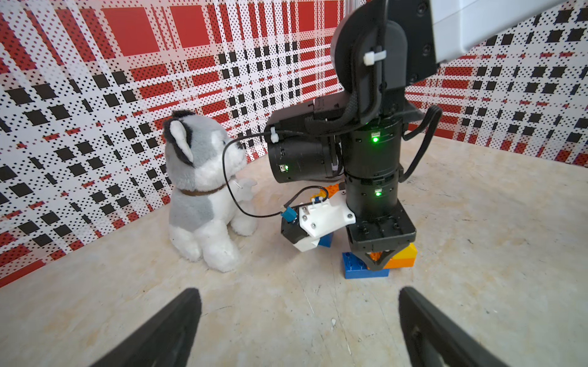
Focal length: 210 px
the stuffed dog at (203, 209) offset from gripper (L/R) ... Left by 14.5 cm.
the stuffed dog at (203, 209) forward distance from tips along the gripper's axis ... 20.3 cm.
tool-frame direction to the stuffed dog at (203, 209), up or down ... Down.
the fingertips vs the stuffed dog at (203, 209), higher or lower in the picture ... Lower.
